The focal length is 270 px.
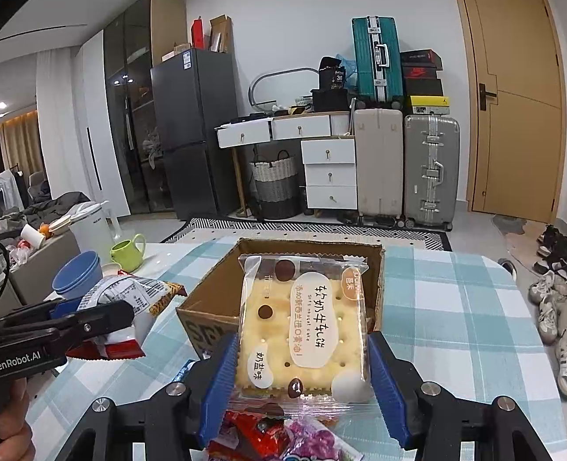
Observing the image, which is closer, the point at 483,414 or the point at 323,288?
the point at 483,414

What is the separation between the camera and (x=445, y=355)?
25.9 centimetres

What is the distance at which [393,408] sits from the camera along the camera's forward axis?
0.063m

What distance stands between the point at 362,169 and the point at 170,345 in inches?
67.81

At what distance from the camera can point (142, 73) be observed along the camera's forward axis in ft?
7.744

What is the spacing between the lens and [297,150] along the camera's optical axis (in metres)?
2.345

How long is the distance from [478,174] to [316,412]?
8.985 ft

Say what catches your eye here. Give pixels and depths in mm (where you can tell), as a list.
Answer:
- checked tablecloth (457, 300): 346 mm
- chip bag (123, 296)
- yellow cracker pack (303, 327): 111 mm

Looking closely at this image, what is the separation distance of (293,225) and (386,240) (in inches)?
28.40

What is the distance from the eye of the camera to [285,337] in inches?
4.29

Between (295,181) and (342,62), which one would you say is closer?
(342,62)

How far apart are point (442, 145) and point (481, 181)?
99.8cm

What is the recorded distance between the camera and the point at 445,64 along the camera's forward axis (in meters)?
1.781

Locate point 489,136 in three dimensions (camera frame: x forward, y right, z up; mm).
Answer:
(1876, 1866, 974)

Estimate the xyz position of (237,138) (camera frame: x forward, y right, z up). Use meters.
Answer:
(2.043, -0.368, 0.734)

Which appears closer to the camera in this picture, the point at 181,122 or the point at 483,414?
the point at 483,414

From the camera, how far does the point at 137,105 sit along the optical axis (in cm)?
255.3

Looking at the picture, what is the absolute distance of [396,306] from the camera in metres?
0.362
